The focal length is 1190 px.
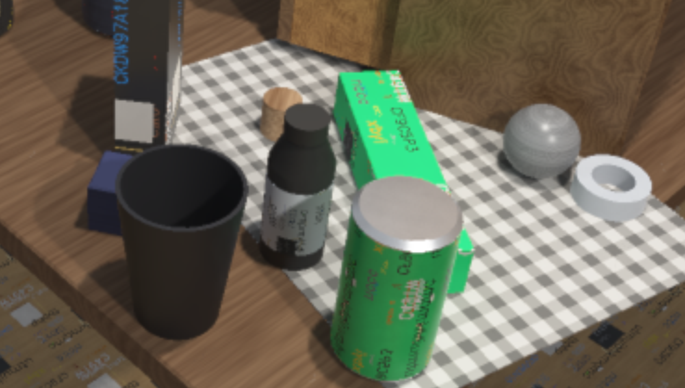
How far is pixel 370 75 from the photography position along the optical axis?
0.956 m

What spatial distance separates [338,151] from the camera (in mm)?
946

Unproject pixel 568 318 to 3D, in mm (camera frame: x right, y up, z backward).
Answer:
(151, -83, -838)

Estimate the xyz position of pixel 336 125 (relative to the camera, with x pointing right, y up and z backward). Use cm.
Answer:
(-0.5, 5.6, -97.1)

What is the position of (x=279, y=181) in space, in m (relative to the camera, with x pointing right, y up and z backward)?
(-0.042, 0.008, -0.791)

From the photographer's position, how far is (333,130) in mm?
965

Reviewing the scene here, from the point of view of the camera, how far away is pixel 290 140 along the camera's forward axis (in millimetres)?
777

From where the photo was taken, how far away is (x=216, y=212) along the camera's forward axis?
777 mm

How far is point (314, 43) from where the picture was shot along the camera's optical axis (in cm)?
102.3

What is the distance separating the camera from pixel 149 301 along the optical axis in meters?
0.755

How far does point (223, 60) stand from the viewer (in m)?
1.022

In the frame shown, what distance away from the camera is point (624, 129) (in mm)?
955
